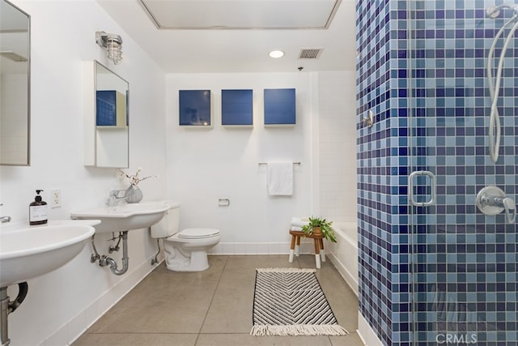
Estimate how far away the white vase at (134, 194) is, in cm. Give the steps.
Opposite edges: (132, 184), (132, 203)
Actual size: about 16.2 cm
Apparent size = 203 - 184 = 19 px
Focal length: about 260 px
Distance from the camera = focal length * actual size / apparent size = 260 * 16.2 / 19 = 221.7 cm
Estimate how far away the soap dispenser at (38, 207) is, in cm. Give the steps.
Opposite edges: (38, 189), (37, 225)
Actual size: about 18.0 cm
Apparent size = sqrt((38 - 37)^2 + (225 - 189)^2) = 36 px
Distance from the camera = focal length * actual size / apparent size = 260 * 18.0 / 36 = 130.0 cm
